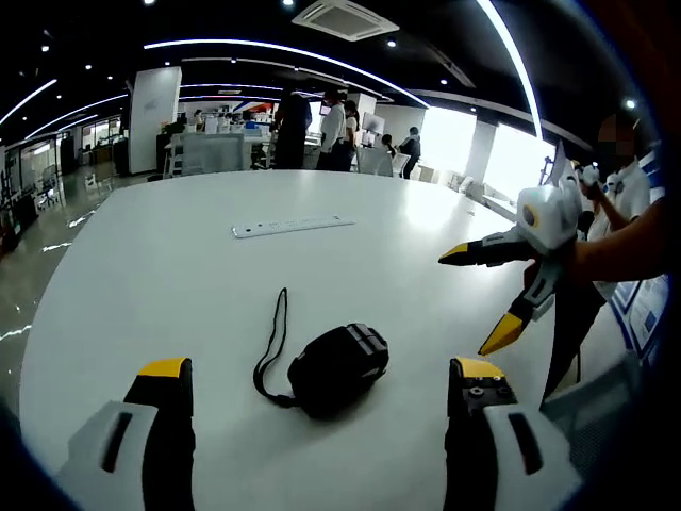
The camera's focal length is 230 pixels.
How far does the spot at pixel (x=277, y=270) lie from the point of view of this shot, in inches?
Approximately 13.7 inches.
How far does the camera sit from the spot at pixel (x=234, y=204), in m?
Its depth is about 0.552 metres.
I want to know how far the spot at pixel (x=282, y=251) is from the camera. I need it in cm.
Around 39.7 centimetres.
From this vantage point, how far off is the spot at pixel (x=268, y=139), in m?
2.922 metres or so.
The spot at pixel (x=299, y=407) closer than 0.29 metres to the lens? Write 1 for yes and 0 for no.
1
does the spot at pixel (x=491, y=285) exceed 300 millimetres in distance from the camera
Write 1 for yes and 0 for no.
1
